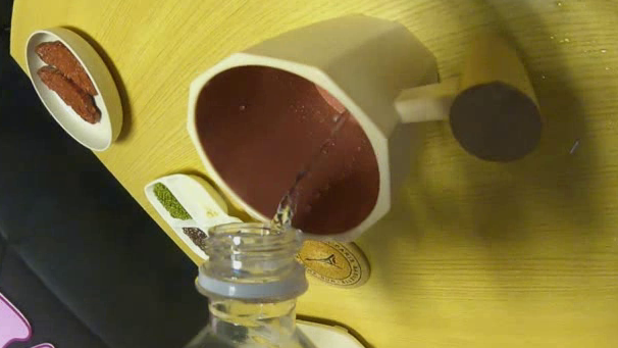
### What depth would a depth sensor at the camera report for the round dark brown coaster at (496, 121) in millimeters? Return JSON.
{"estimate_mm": 71}

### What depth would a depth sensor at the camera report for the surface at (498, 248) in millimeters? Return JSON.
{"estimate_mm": 205}

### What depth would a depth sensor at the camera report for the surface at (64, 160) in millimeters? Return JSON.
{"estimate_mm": 534}

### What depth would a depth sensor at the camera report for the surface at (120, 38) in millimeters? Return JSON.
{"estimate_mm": 251}

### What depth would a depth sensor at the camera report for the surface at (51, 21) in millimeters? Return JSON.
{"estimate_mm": 277}

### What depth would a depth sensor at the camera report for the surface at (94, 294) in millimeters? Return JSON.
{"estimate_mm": 481}

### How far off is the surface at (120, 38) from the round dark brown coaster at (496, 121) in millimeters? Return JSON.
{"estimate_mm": 307}

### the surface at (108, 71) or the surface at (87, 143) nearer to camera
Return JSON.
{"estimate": "surface at (108, 71)"}

